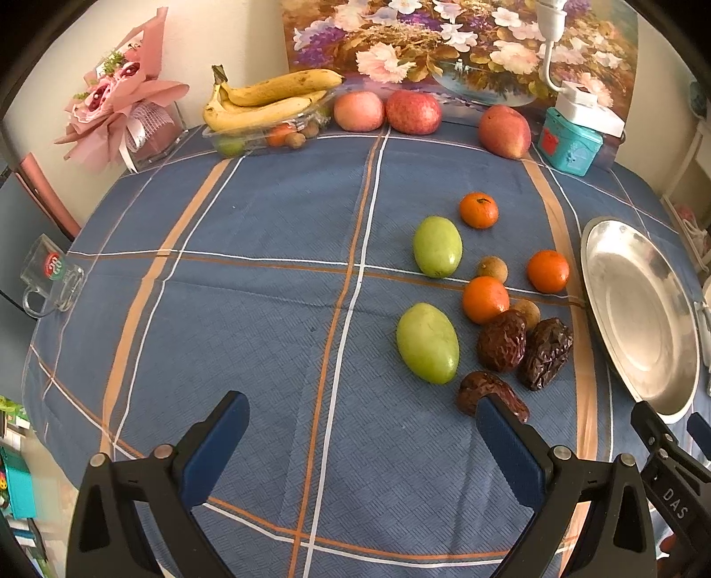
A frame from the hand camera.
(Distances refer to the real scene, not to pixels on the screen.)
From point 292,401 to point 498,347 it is 14.3 cm.
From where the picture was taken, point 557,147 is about 26.3 cm away.
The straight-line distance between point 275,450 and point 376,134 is 38.7 cm.
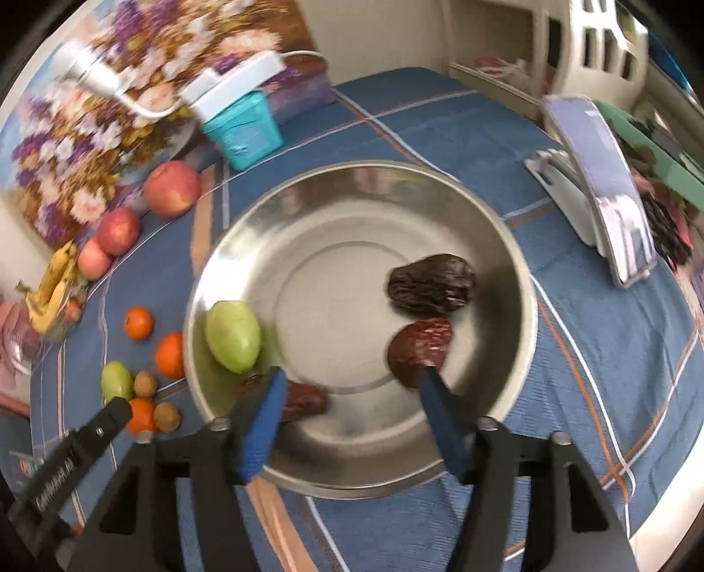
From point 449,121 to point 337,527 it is 40.0 cm.
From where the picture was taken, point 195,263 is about 23.5 cm away.
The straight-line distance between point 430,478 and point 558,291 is 15.3 cm.
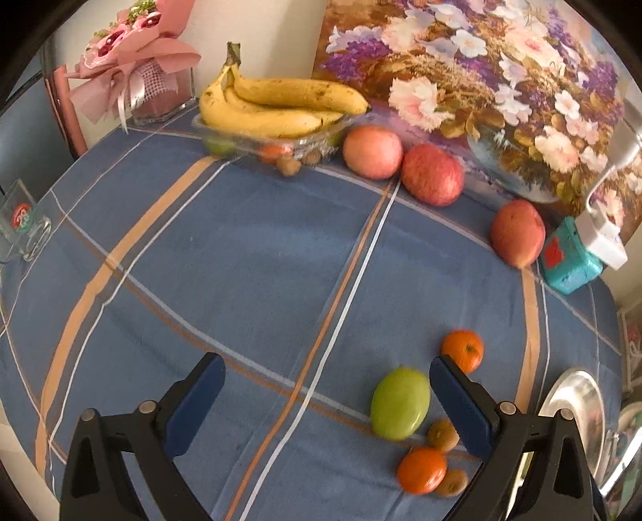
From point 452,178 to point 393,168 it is 7.1 cm.
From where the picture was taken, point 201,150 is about 28.0 cm away.
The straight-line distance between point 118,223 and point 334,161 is 28.0 cm.
